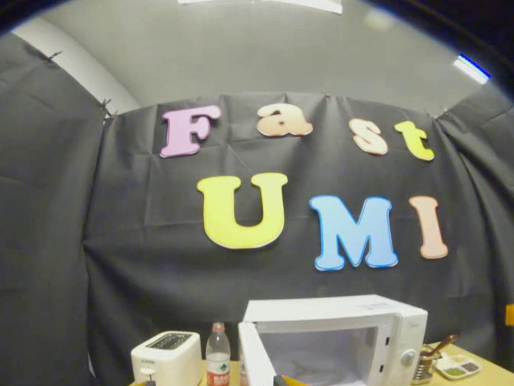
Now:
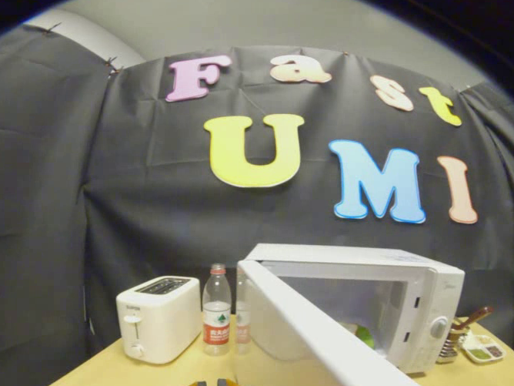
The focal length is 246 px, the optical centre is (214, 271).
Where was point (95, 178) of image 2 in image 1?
[96, 235]
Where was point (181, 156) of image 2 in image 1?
[177, 217]
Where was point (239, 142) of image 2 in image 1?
[229, 203]
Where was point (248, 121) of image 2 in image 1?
[237, 181]
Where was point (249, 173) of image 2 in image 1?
[239, 235]
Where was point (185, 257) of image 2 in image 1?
[184, 312]
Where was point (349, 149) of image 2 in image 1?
[328, 204]
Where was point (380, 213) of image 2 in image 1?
[356, 262]
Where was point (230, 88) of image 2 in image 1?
[220, 144]
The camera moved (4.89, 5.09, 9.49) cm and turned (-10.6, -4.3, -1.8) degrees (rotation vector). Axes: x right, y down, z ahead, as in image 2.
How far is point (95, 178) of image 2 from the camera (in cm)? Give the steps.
Same point in image 1: (96, 235)
Lens distortion: too large to triangulate
Depth: about 82.6 cm
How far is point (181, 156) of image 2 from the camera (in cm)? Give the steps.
Same point in image 1: (177, 217)
Lens distortion: too large to triangulate
Depth: about 77.2 cm
